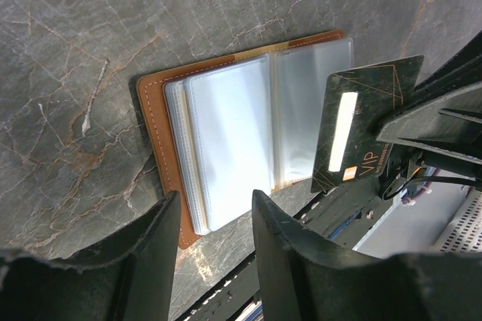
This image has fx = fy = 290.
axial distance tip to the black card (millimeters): 44
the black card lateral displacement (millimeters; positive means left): -81
